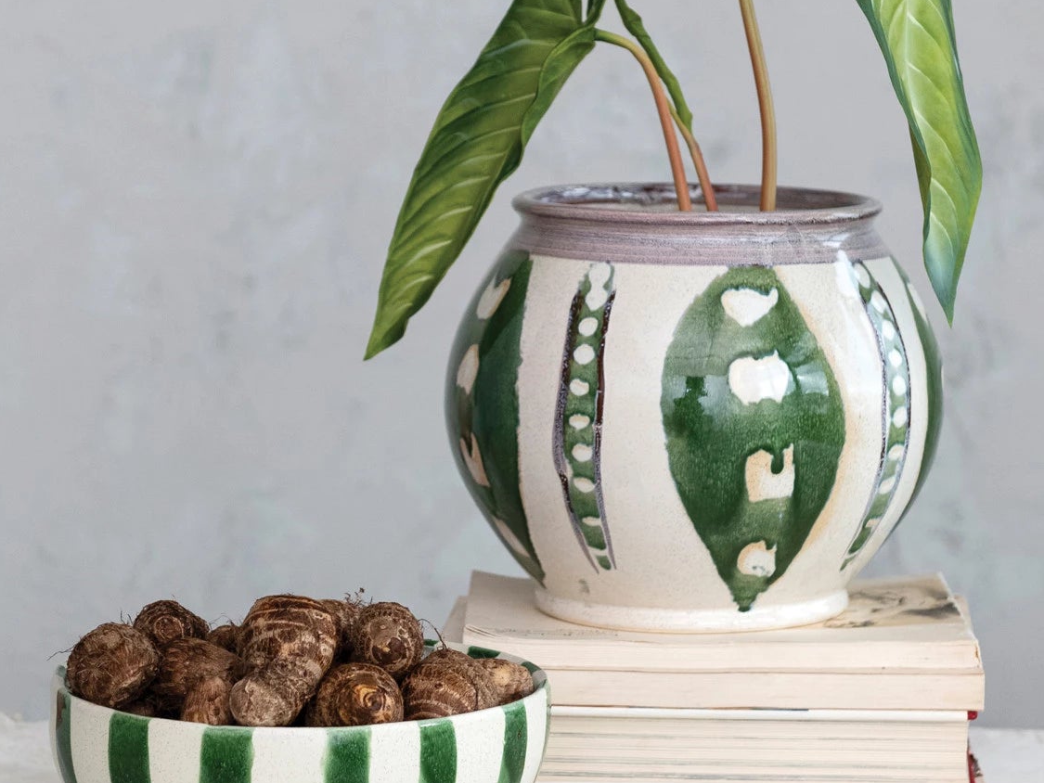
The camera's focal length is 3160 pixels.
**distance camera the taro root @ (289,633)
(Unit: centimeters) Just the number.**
126.4

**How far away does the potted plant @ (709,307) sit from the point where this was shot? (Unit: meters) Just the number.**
1.381

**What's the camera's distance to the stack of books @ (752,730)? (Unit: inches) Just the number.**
54.4

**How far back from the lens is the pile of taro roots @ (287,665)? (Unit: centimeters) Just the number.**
124.6

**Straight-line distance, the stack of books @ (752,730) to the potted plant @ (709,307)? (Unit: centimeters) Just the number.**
18.6

